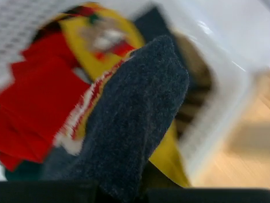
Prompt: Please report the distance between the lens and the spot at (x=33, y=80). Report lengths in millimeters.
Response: Somewhere near 222 millimeters.

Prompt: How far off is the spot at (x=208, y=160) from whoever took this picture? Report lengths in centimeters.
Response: Maybe 24.7 centimeters.

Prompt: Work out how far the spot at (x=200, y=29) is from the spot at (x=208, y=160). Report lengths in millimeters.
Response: Just about 146 millimeters.

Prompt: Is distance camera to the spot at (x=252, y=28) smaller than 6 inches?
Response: No.

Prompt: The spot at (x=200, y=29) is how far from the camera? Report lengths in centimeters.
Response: 26.4 centimeters.

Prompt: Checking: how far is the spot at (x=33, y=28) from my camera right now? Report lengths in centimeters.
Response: The depth is 25.0 centimeters.

